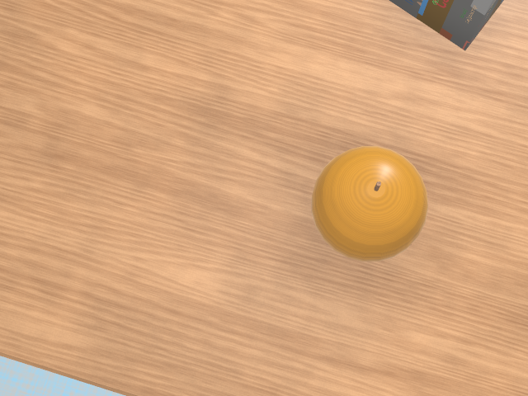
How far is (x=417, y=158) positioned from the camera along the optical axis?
19.80 inches

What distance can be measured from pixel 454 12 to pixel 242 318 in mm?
227

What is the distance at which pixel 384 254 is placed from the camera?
447mm

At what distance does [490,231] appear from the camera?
490 millimetres

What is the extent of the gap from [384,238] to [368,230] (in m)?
0.010

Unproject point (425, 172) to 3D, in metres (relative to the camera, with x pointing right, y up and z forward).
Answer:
(0.100, 0.016, 0.500)

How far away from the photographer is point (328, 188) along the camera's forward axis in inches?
17.46

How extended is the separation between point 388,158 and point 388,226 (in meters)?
0.038

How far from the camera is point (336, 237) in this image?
0.445m

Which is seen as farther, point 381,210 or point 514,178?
point 514,178

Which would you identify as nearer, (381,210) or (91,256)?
(381,210)

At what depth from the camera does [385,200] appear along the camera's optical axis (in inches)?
17.03

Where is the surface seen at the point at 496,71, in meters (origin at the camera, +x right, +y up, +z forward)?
(0.150, 0.082, 0.519)

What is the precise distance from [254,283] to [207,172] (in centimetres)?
7.6

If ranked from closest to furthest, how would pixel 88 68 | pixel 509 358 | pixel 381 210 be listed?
pixel 381 210
pixel 509 358
pixel 88 68

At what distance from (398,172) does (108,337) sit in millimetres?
194

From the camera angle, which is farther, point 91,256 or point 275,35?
point 275,35

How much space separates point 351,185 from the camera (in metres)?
0.436

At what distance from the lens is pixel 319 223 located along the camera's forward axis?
1.482 feet

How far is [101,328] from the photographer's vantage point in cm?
47.4

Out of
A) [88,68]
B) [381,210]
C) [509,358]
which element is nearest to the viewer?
[381,210]

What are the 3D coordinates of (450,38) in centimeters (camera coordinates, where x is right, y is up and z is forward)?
(12.1, 10.4, 52.1)
